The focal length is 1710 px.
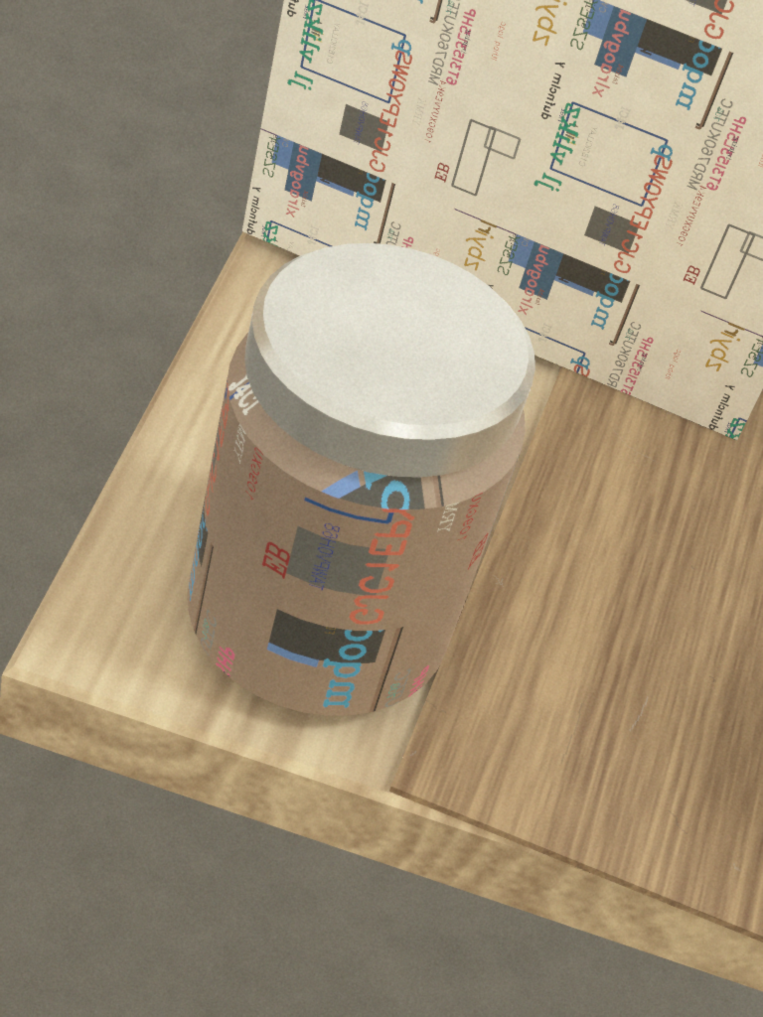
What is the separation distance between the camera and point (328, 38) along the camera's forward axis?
0.48m

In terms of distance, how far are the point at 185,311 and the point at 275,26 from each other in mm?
608

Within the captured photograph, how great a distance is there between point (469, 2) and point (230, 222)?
1.53 metres

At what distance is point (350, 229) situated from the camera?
51.5cm

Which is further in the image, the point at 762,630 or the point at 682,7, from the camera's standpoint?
the point at 762,630

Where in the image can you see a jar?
[356, 476]

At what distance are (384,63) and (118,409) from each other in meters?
1.27

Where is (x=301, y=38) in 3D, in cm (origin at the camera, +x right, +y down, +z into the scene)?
(-2.2, -13.2, 47.9)

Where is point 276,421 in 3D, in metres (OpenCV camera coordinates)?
(-0.022, -0.018, 0.352)

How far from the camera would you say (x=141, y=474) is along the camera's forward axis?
1.497ft

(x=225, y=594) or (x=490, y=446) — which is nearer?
(x=490, y=446)

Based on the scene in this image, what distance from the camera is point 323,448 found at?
34.7 centimetres

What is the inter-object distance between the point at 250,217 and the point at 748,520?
0.581 ft

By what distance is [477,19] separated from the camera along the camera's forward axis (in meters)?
0.46

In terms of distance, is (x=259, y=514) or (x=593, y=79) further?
(x=593, y=79)

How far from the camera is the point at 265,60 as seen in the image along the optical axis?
2.20 metres

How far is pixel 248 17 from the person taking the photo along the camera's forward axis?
2.27 metres

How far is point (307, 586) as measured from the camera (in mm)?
372
